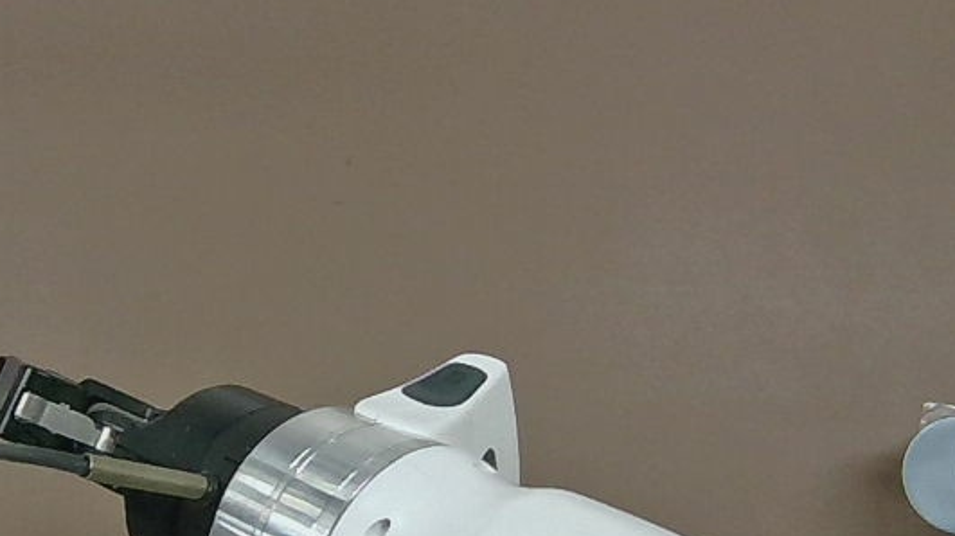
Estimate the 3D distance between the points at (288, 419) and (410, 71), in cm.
57.3
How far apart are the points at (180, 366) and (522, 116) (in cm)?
31.5
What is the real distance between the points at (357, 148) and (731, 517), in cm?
37.9
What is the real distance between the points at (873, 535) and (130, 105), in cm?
62.2
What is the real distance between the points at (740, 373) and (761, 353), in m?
0.022
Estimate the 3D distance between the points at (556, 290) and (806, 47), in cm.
27.0
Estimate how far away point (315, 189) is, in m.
0.902
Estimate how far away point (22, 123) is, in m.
0.908
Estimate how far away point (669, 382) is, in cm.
88.8
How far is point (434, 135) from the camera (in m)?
0.915
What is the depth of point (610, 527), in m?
0.325
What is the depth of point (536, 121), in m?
0.919
